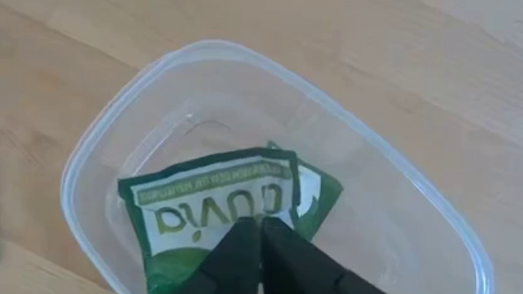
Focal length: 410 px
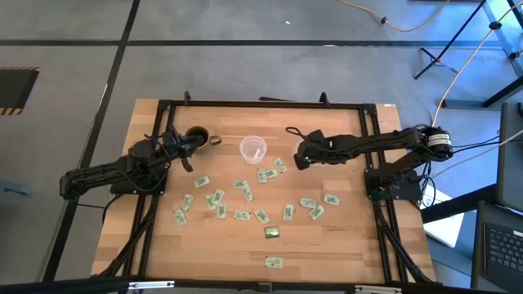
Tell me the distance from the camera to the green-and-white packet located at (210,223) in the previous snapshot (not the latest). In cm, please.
Looks like 11.2cm.
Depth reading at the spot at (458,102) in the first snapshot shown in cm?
Roughly 20.6cm.
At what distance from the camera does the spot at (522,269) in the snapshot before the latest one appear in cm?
I'd say 18.8cm.
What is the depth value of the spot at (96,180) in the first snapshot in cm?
17.7cm or so.
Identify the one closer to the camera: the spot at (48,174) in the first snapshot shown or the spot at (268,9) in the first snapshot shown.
The nearer one is the spot at (48,174) in the first snapshot shown.
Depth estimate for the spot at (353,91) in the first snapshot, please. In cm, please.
I'd estimate 20.2cm.
